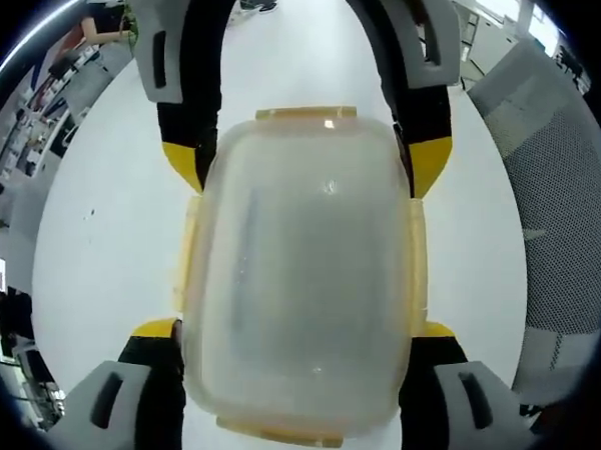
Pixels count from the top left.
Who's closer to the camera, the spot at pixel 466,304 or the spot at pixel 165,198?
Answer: spot at pixel 466,304
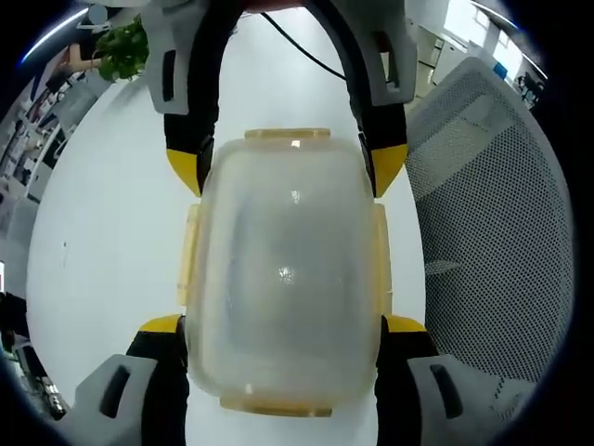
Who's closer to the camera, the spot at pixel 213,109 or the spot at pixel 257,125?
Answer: spot at pixel 213,109
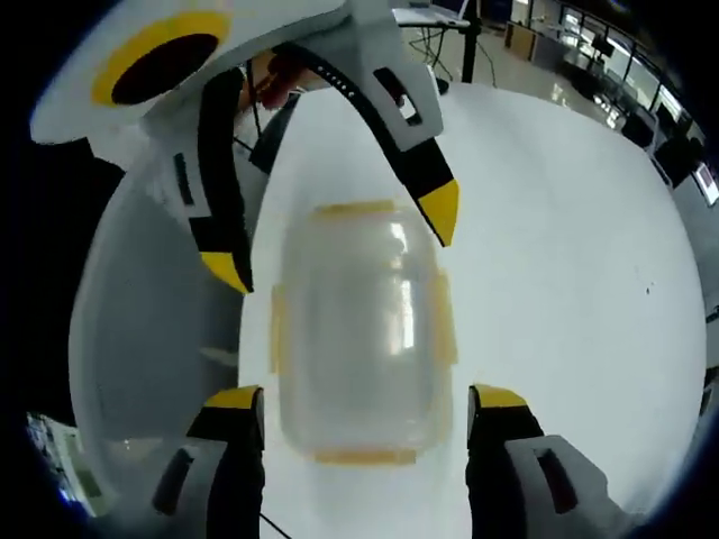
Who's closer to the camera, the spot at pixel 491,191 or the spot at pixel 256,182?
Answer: spot at pixel 491,191
